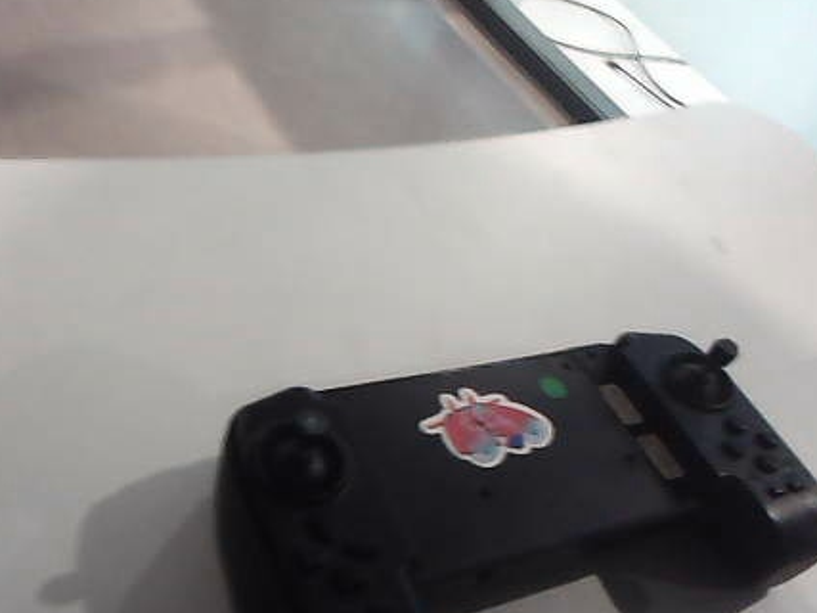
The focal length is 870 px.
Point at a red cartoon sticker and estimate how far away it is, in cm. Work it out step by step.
Pixel: (483, 428)
Edge pixels: (440, 406), (531, 451)
Size in the image = √((531 − 440)² + (451 − 406)²) = 102 px
Real size ≈ 3.7 cm
Depth = focal length × real size / size in the image = 870 × 3.7 / 102 = 31.6 cm
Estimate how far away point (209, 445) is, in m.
0.320
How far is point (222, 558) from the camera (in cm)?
29.1
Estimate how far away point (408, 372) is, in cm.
37.4
